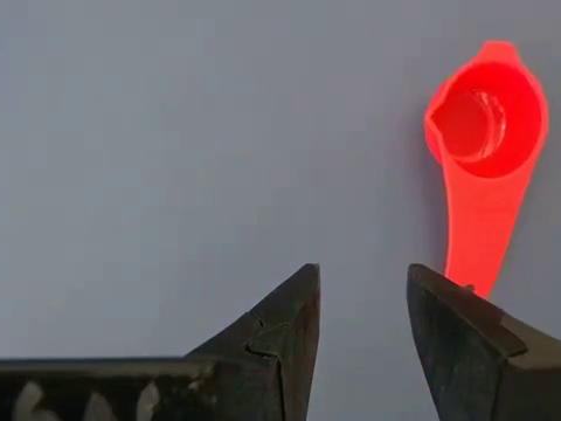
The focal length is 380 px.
> Where is the red cup @ (485, 152) relative to my fingertips, in my own frame?
[A] left 6.6 cm, up 2.1 cm and forward 8.9 cm [B] right 6.6 cm, up 2.1 cm and forward 8.9 cm [C] right 6.6 cm, down 2.1 cm and forward 8.9 cm [D] left 6.6 cm, down 2.1 cm and forward 8.9 cm
B
